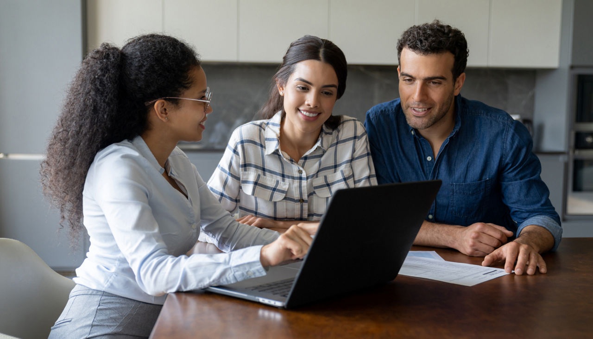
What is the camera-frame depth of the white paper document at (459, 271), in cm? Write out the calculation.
Edge pixels: (406, 257), (507, 274)
Real size parallel to the image plane ≈ 23.6 cm
Size in pixels = √((507 − 406)² + (274 − 257)²) = 102 px
Focal length ≈ 520 px
Depth = focal length × real size ÷ size in pixels = 520 × 23.6 ÷ 102 = 120.3 cm
